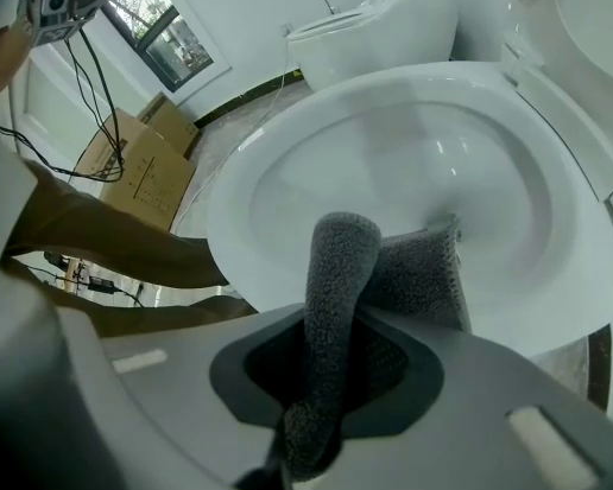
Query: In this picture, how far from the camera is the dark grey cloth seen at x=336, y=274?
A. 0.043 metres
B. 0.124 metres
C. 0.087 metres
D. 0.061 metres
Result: C.
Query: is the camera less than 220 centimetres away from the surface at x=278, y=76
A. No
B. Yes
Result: B.
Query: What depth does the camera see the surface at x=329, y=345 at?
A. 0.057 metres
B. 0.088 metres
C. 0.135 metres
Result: B.
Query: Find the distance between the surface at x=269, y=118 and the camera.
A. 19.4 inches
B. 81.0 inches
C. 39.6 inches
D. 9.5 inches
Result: C.
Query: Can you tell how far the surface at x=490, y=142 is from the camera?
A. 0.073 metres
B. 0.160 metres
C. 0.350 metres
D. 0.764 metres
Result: B.
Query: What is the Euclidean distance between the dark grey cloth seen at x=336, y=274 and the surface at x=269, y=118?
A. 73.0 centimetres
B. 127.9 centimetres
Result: B.
